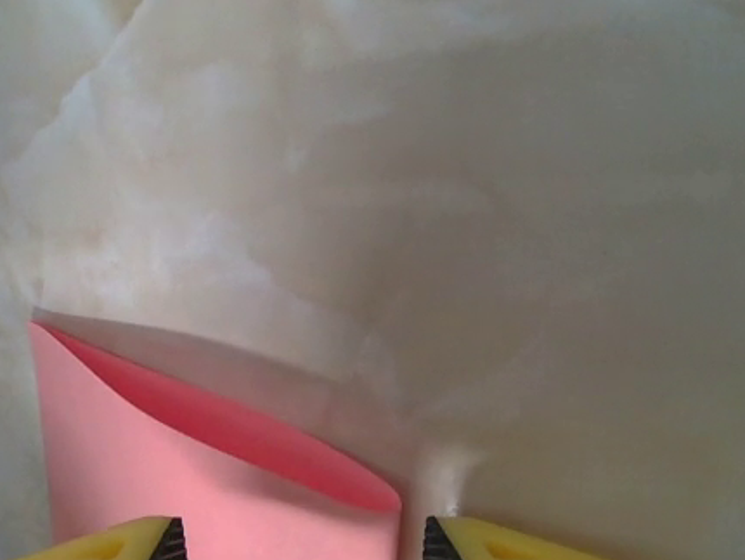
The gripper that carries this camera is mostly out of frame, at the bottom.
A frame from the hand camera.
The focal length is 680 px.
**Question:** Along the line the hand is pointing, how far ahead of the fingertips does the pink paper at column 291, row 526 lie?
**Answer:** 17 millimeters ahead.

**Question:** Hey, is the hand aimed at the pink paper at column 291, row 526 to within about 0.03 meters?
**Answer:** yes

